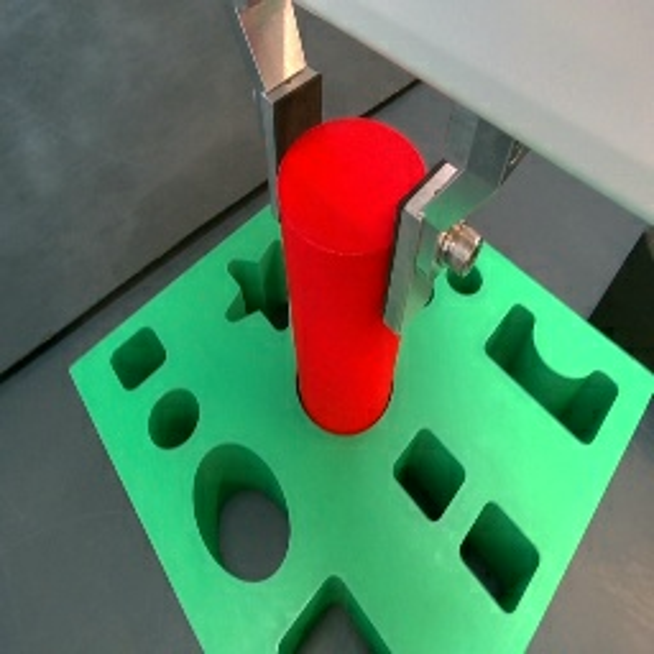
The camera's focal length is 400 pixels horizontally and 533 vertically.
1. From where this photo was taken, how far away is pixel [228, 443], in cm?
Around 19.9 cm
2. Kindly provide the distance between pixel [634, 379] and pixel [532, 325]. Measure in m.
Around 0.052 m
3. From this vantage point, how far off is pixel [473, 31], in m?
Around 0.067 m
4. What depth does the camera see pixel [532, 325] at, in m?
Around 0.227 m
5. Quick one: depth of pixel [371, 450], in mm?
Around 194 mm
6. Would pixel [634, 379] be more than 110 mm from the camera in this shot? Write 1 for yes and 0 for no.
1
